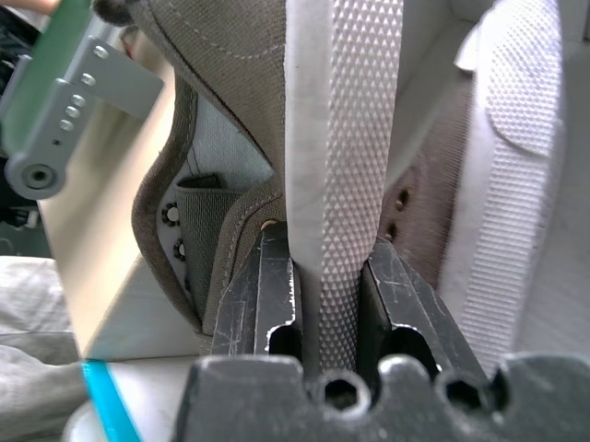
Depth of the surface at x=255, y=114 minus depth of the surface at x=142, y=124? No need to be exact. -8 in.
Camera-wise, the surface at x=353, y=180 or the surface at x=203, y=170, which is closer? The surface at x=353, y=180.
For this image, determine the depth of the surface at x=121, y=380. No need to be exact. 9 in.
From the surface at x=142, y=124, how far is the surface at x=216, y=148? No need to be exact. 8 in.
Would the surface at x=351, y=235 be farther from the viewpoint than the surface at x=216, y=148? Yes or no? No.
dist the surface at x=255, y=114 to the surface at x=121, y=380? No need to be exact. 8 in.
